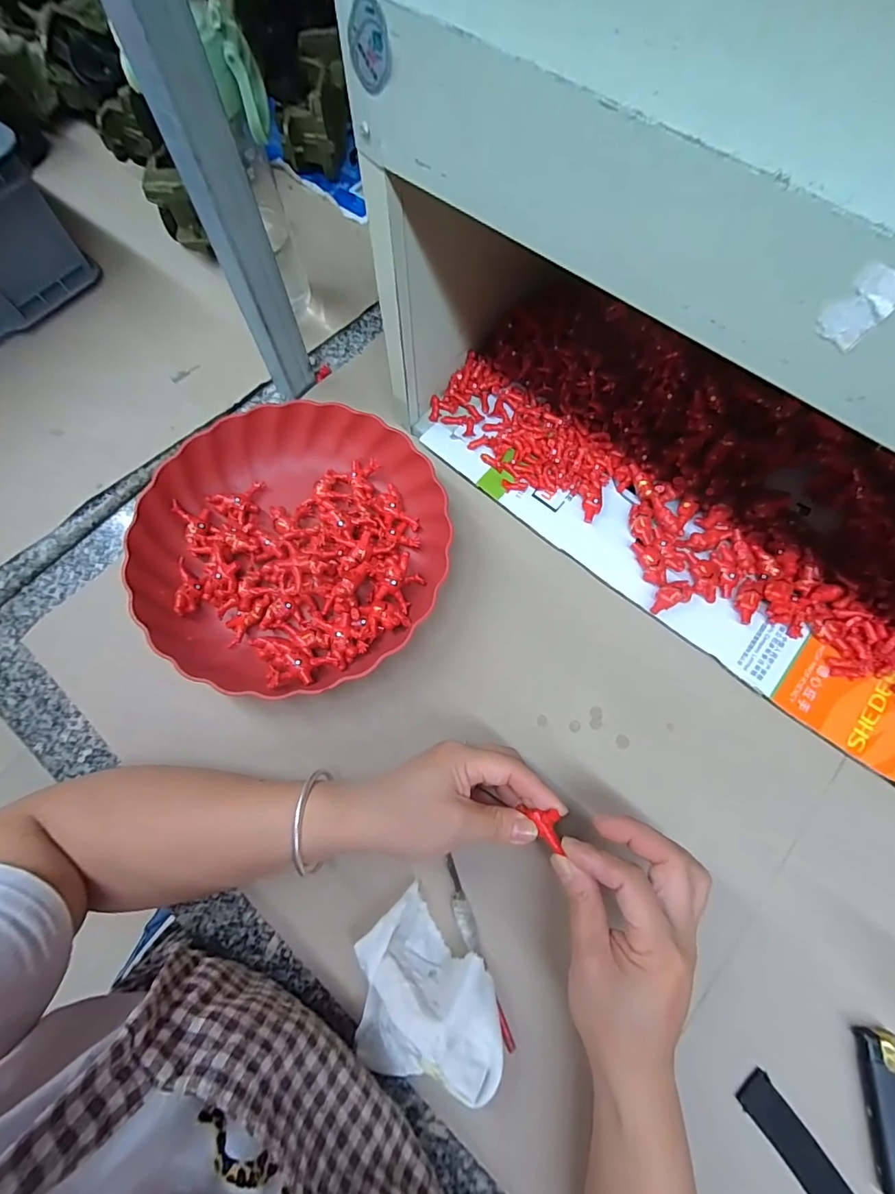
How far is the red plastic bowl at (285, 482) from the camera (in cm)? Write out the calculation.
Edges: (125, 545), (451, 545)
Real span ≈ 26.4 cm
Span in the image = 451 − 125 = 326 px
Focal length ≈ 470 px
Distance from the camera = focal length × real span ÷ span in the image = 470 × 26.4 ÷ 326 = 38.1 cm
